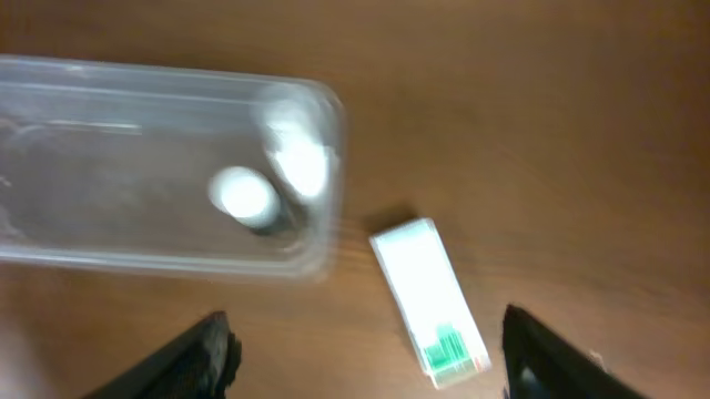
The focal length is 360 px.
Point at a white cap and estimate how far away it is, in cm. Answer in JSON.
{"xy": [242, 193], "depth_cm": 22.2}
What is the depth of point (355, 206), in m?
0.33
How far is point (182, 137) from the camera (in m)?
0.34
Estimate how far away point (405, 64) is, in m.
0.36
